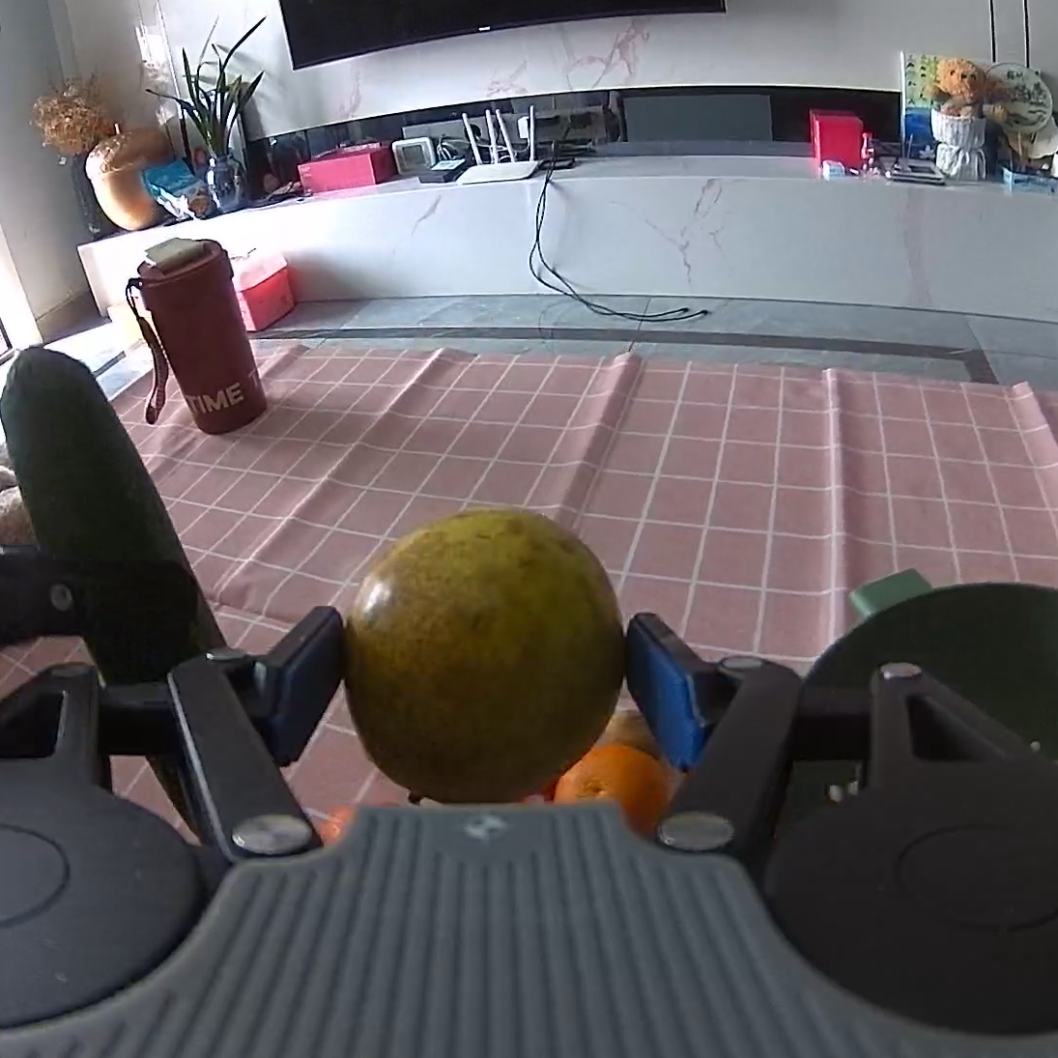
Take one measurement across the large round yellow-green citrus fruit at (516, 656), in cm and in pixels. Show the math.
Physical span ≈ 4.7 cm
Edge pixels: (346, 656), (623, 656)
Apparent span = 623 − 346 = 277 px
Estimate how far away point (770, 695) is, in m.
0.083
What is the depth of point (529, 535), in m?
0.124
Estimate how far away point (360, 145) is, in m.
2.032
